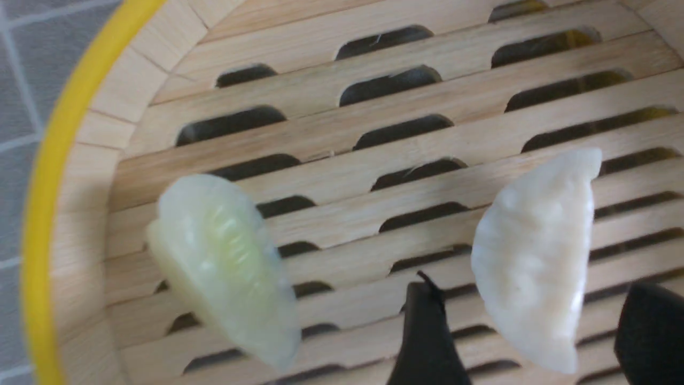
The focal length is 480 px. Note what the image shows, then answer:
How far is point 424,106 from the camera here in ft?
0.512

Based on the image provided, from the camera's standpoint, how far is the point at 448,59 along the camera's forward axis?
156 millimetres

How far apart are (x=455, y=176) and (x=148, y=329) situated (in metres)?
0.108

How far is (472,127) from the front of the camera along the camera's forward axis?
0.509 feet

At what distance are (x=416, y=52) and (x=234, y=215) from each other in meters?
0.077

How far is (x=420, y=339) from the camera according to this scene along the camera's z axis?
0.091 meters

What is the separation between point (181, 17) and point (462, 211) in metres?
0.101

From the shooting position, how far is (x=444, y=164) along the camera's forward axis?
15.7 centimetres

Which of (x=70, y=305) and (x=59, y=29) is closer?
(x=70, y=305)

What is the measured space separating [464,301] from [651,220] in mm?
67

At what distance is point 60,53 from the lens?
16.6 centimetres

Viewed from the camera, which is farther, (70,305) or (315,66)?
(315,66)

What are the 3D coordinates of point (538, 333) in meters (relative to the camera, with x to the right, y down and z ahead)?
(0.053, 0.037, 0.133)

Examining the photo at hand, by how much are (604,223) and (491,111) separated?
2.03 inches

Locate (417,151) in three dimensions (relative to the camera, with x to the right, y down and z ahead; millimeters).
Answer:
(23, -15, 154)

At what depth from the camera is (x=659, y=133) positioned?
6.27 inches

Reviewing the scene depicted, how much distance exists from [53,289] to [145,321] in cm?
3.8

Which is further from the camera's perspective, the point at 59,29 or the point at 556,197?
the point at 59,29

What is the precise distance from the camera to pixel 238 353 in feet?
0.517

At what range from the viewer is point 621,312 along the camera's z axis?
0.114 metres

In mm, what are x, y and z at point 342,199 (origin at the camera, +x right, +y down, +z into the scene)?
(-1, 0, 150)
